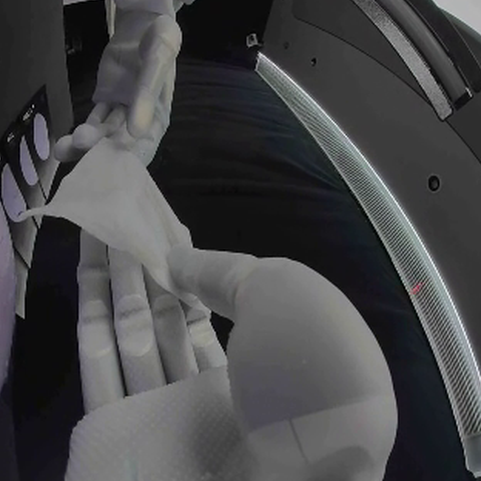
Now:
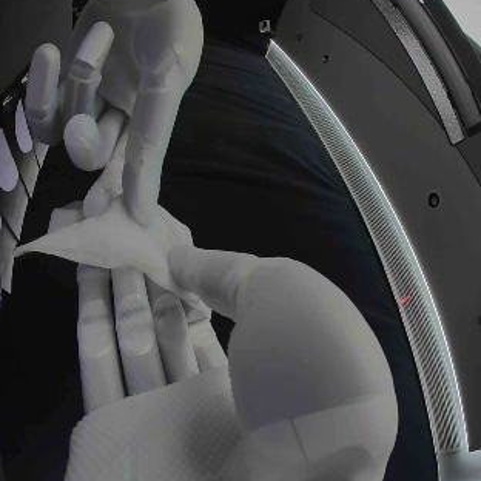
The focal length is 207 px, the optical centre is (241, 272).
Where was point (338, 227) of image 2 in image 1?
[341, 225]
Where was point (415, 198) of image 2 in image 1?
[415, 184]
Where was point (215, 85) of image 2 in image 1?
[208, 104]
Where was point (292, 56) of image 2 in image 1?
[280, 65]
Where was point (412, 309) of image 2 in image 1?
[424, 296]
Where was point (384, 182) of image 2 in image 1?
[383, 174]
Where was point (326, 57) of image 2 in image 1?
[313, 61]
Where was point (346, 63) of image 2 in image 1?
[333, 63]
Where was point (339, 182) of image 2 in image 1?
[339, 181]
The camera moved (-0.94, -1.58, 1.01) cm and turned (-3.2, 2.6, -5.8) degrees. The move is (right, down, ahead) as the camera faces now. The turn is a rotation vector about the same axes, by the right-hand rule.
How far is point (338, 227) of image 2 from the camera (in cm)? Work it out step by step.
Same point in image 1: (341, 225)
Lens distortion: too large to triangulate
Depth by eye ≈ 118.4 cm
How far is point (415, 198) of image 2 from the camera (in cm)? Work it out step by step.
Same point in image 1: (415, 184)
Lens distortion: too large to triangulate
Depth by eye ≈ 105.6 cm
